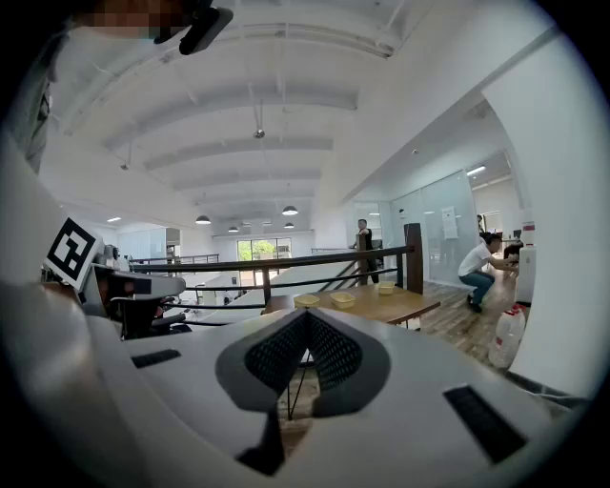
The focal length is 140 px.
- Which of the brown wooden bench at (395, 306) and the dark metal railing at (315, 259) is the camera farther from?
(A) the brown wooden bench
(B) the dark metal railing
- (B)
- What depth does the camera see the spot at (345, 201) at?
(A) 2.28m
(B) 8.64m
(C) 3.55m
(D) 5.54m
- (C)
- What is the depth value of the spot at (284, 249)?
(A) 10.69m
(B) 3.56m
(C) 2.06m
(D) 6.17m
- (D)
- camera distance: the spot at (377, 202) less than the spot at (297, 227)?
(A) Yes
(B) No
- (A)
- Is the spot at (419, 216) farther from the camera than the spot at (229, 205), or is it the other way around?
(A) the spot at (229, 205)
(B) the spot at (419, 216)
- (A)
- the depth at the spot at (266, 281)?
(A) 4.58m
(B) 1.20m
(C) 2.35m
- (B)
